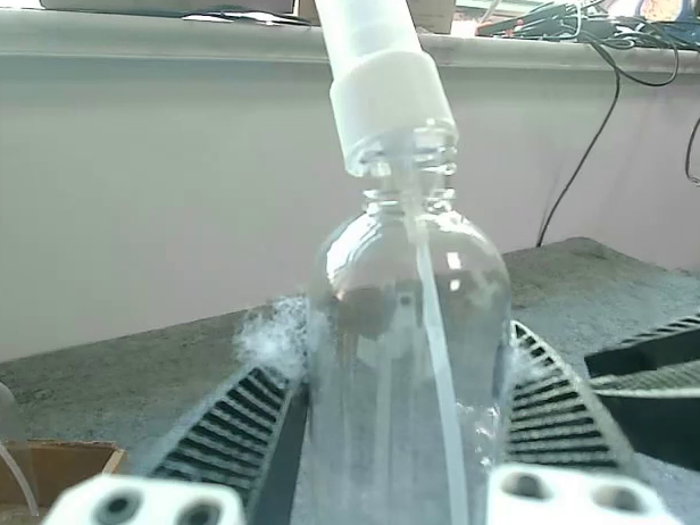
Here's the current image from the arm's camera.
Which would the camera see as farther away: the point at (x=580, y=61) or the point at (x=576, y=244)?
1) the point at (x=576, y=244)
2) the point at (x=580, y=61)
1

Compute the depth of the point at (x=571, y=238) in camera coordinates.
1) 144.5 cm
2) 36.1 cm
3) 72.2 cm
3

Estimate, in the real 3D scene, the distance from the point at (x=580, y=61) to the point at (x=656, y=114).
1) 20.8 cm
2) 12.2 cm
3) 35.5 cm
1

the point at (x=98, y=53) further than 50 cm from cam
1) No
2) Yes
1

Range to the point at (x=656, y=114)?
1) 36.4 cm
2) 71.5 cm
2

